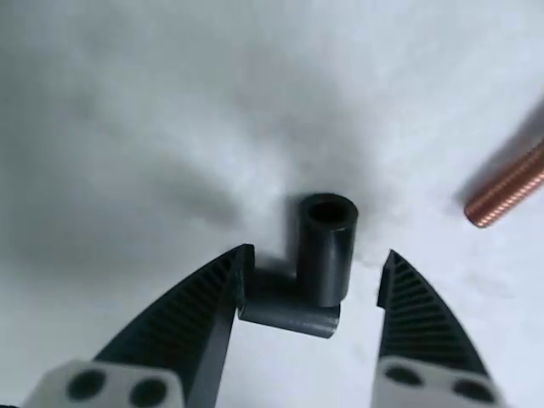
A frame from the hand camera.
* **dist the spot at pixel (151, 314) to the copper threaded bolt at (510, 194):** 103 mm.
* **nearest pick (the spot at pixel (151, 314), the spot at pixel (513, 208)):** The spot at pixel (151, 314).
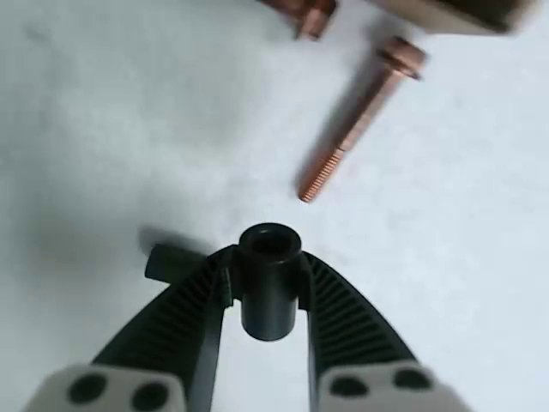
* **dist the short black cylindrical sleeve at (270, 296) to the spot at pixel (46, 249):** 133 mm.
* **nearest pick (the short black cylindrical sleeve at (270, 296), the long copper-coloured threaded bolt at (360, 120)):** The short black cylindrical sleeve.
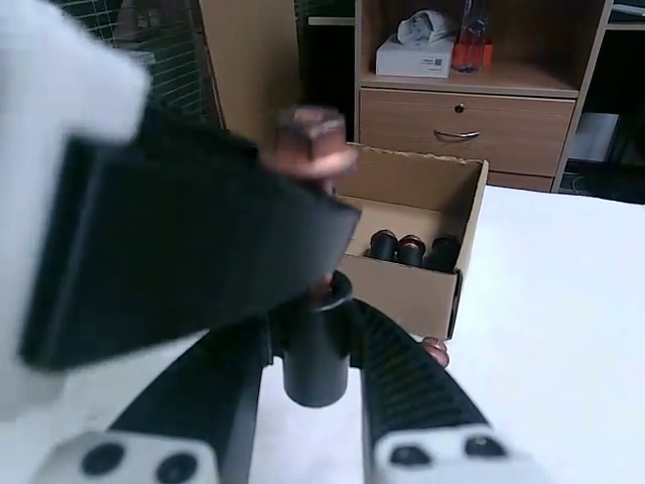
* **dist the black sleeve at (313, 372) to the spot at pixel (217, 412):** 48 mm.
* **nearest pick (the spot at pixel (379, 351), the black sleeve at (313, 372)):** The spot at pixel (379, 351).
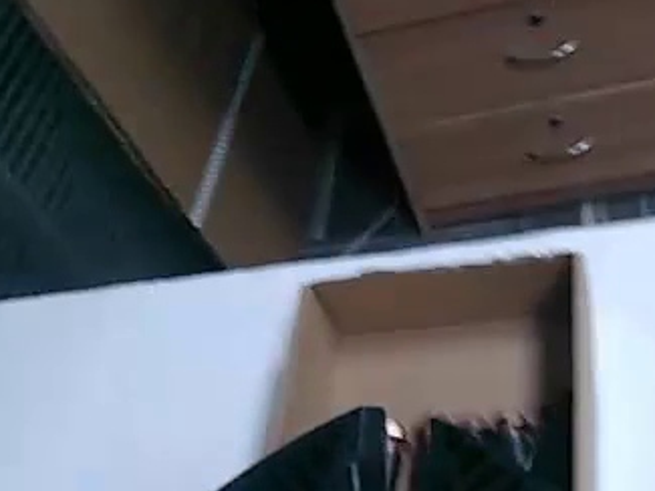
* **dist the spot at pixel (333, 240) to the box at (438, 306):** 1205 mm.
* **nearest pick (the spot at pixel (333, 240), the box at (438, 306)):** The box at (438, 306).
